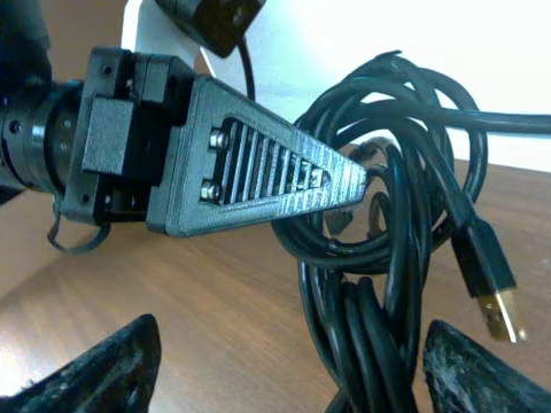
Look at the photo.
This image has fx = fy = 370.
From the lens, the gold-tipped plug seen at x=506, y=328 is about 9.2 centimeters away.
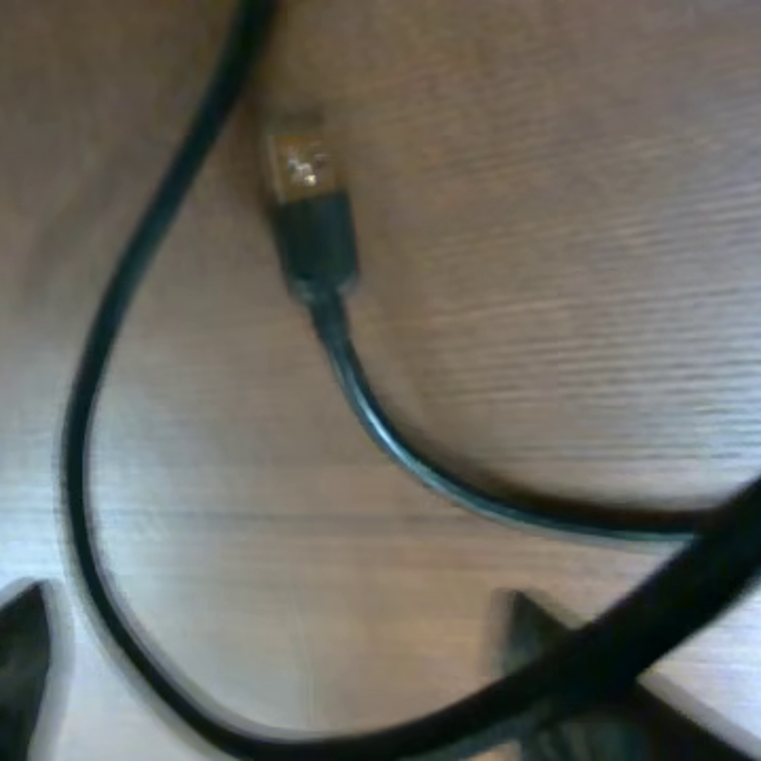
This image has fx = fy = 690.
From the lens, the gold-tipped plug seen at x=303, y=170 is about 13.5 centimeters away.
